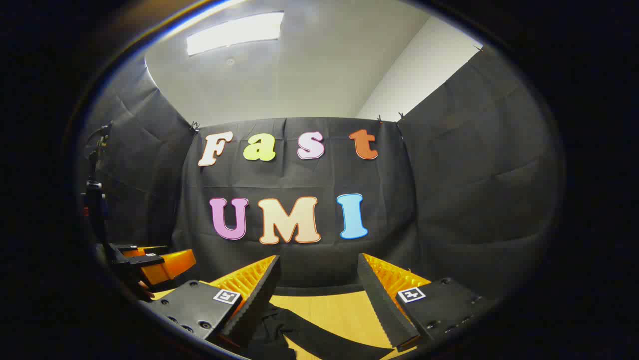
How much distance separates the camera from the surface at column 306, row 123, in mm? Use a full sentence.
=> Relative to the camera, the surface at column 306, row 123 sits at a depth of 1248 mm.
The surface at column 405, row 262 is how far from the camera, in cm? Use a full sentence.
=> The range from the camera to the surface at column 405, row 262 is 89.1 cm.
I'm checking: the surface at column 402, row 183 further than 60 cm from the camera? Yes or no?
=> Yes.
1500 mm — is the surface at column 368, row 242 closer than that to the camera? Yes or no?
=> Yes.
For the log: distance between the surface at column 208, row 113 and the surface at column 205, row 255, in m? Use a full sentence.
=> distance from the surface at column 208, row 113 to the surface at column 205, row 255 is roughly 2.820 m
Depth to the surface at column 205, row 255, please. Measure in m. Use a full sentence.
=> Relative to the camera, the surface at column 205, row 255 sits at a depth of 0.846 m.
